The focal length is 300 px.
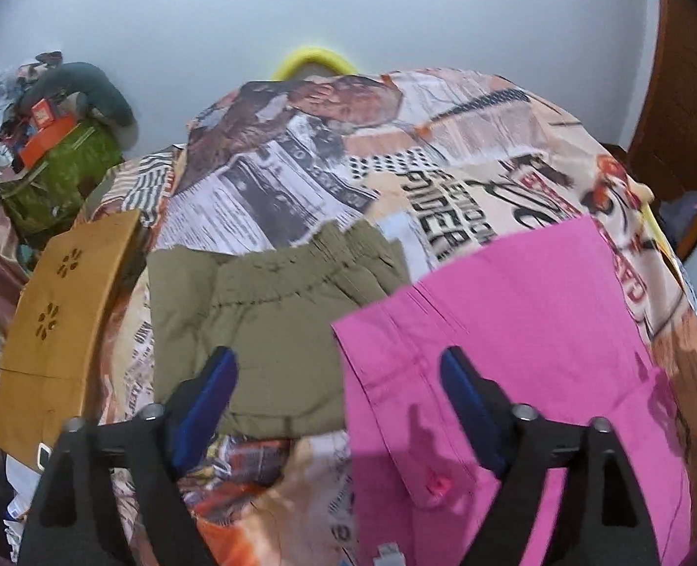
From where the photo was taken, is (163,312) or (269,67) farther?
(269,67)

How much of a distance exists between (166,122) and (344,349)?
142.4 cm

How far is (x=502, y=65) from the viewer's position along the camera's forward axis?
1040mm

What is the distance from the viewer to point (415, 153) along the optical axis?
42.7cm

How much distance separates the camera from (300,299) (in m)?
0.284

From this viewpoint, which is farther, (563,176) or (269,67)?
(269,67)

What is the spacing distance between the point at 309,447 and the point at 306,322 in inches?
4.39

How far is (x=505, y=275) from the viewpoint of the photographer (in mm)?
222

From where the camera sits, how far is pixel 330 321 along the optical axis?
0.874 feet

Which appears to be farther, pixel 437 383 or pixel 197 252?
pixel 197 252

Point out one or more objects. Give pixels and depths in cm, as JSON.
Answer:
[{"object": "pink pants", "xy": [523, 347], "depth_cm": 19.2}]

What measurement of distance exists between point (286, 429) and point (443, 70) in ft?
2.075

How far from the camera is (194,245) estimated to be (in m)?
0.356

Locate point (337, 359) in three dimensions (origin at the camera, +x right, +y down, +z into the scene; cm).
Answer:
(-0.9, 6.3, 24.4)

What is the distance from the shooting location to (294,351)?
10.04 inches

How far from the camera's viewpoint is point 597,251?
243mm

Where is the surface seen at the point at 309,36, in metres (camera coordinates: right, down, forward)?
(-0.145, -0.979, 0.902)

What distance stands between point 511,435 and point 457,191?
32.0cm
